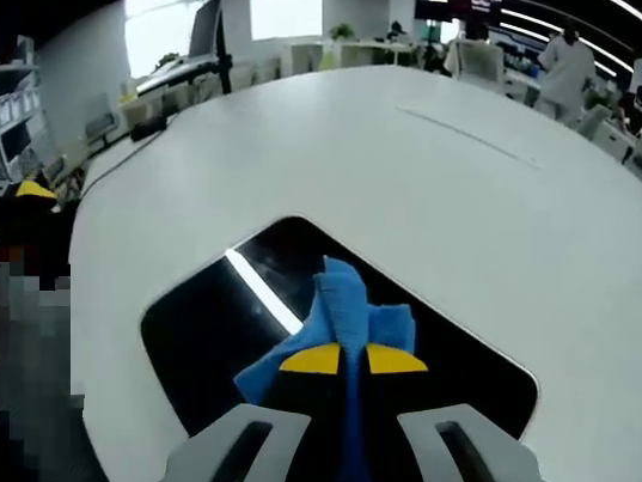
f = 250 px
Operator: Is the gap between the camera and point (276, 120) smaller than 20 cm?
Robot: No.
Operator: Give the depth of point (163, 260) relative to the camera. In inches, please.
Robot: 7.5 in from the camera.
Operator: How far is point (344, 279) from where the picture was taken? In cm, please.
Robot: It's 13.1 cm away.
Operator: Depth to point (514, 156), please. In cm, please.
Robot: It's about 29.3 cm away.
